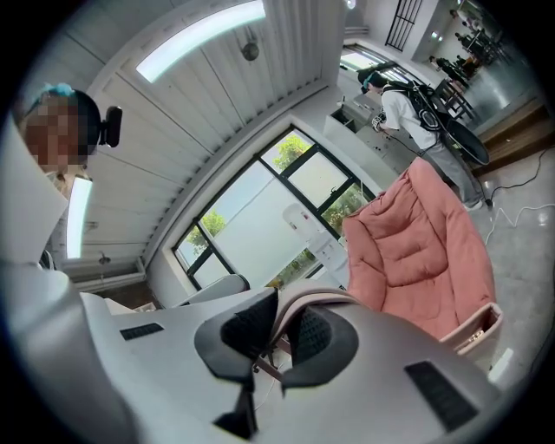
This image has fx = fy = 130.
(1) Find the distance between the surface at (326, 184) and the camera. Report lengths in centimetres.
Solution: 214.0 centimetres
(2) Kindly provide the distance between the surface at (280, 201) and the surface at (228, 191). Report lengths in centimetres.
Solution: 104.1 centimetres
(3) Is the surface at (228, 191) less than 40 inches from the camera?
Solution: No
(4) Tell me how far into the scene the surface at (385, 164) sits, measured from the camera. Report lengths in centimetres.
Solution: 129.2 centimetres
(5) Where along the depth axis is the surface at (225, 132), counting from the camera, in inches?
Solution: 71.1 inches
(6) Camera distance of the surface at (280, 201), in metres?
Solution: 2.237 metres
